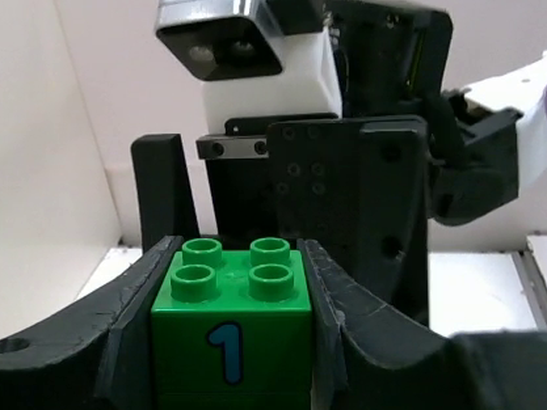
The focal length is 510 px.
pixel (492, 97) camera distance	32.2cm
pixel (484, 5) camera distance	70.8cm
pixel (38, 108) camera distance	73.3cm
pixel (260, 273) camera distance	11.0cm
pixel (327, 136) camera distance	19.7cm
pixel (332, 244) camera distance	21.2cm
